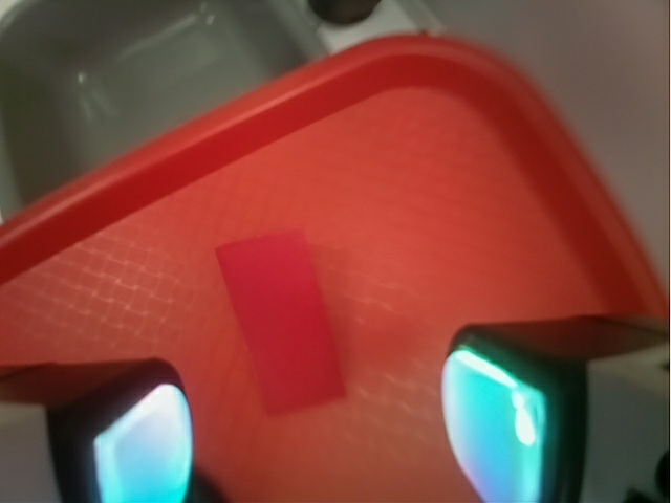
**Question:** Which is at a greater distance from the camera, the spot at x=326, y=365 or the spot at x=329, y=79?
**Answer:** The spot at x=329, y=79.

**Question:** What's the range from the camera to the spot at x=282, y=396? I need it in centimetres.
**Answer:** 12.0 cm.

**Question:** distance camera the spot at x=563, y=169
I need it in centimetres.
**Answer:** 13.0 cm.

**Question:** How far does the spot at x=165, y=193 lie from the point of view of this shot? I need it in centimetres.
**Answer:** 14.5 cm.

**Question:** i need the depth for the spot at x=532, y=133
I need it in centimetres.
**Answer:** 13.6 cm.

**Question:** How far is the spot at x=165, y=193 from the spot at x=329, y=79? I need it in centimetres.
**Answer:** 8.4 cm.

